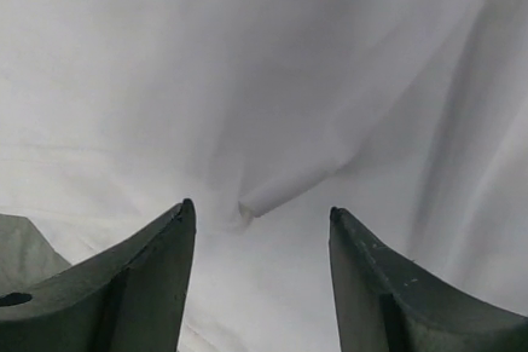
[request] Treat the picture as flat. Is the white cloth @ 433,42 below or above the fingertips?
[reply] above
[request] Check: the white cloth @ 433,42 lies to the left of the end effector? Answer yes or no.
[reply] no
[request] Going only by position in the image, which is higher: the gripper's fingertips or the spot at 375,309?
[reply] the gripper's fingertips
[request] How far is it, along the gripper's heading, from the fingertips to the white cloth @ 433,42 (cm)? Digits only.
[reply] 4.2
